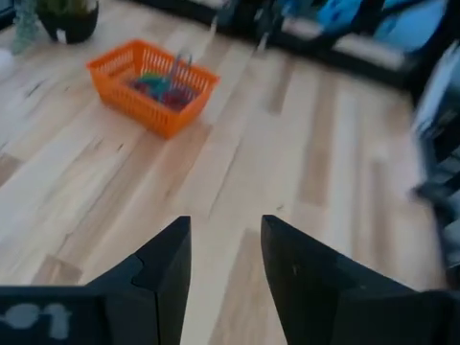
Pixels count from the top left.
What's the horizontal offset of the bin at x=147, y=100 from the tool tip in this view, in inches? 3.1 inches to the left
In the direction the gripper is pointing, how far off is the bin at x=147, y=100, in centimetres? 29.8 centimetres
